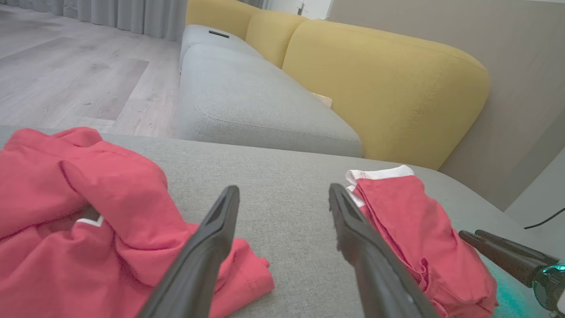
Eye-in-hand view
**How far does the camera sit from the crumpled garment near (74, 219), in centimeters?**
approx. 13.4 cm

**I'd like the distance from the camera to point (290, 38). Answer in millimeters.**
approx. 1561 mm

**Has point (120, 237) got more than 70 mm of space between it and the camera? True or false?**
true

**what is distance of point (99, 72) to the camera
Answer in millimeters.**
approx. 1480 mm

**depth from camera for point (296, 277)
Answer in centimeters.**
approx. 19.6 cm

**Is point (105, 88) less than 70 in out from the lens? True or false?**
true

